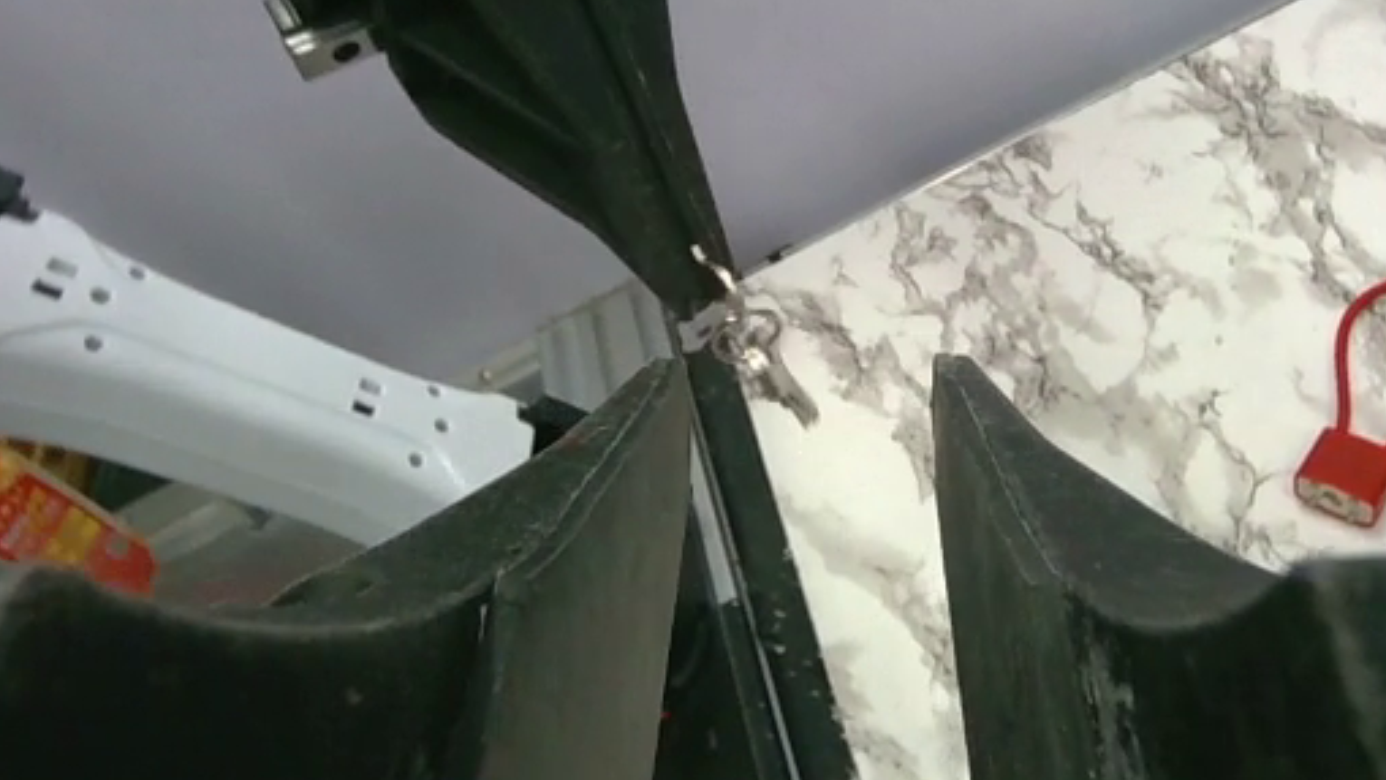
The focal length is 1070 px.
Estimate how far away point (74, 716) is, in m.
0.036
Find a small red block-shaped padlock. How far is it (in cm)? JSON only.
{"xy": [1349, 471], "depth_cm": 43.6}
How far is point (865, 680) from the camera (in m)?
0.470
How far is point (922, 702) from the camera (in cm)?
45.4
